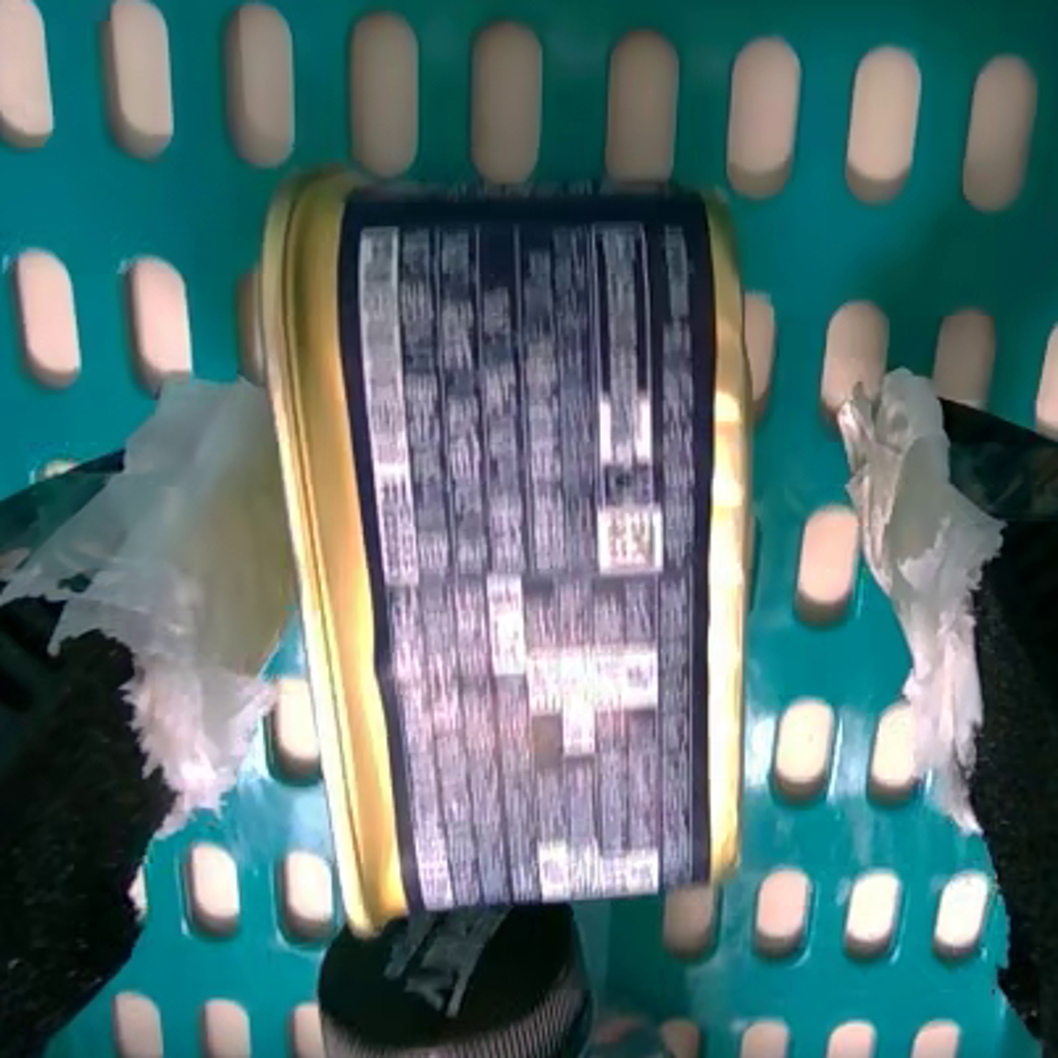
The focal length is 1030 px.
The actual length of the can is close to 8.3 cm.
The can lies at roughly 10.3 cm from the camera.
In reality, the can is 4.8 cm wide.
